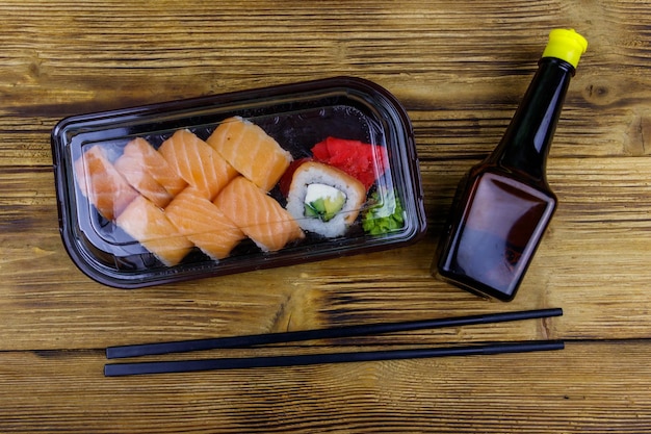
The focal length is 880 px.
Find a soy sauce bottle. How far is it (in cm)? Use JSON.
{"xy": [510, 187], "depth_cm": 41.0}
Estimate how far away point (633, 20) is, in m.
0.459
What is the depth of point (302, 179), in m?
0.422
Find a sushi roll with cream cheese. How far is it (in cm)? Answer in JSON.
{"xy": [324, 199], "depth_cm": 42.0}
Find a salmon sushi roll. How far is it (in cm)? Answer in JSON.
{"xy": [258, 214], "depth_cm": 42.1}
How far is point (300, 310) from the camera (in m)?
0.458
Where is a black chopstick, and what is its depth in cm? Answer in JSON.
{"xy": [326, 359], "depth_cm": 45.1}
